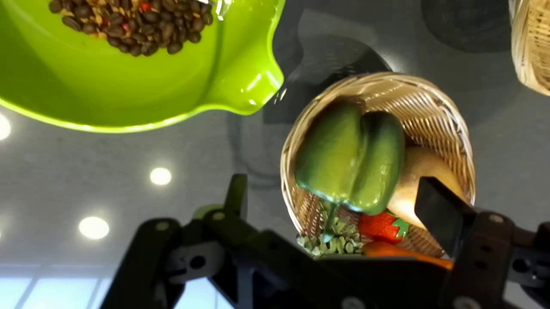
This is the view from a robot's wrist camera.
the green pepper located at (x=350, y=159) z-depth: 22.6 cm.
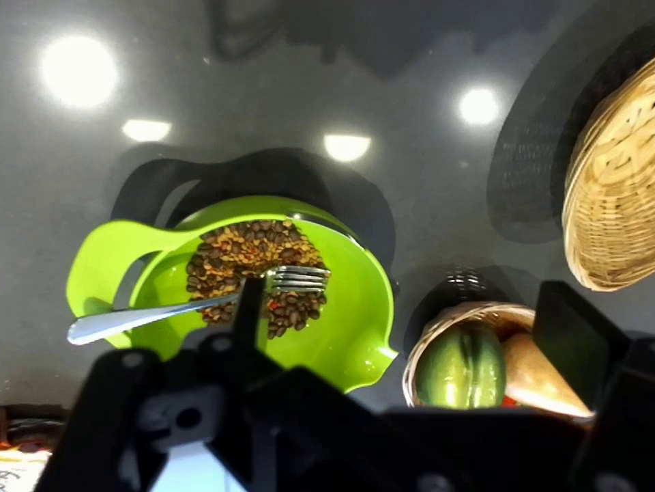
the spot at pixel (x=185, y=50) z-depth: 33.8 cm.
